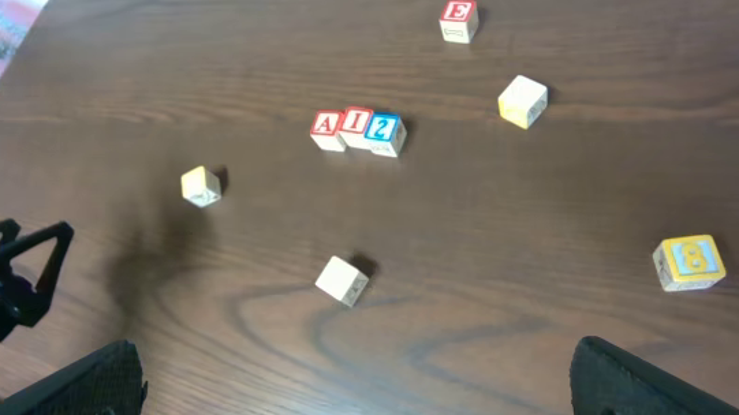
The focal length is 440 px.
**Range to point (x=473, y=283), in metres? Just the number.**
0.375

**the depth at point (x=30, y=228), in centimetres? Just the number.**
59.8

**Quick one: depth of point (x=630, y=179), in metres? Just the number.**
0.368

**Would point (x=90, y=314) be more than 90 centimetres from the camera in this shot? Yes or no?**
no

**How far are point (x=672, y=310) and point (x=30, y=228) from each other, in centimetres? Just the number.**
74.7

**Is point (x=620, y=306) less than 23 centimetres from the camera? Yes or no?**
no

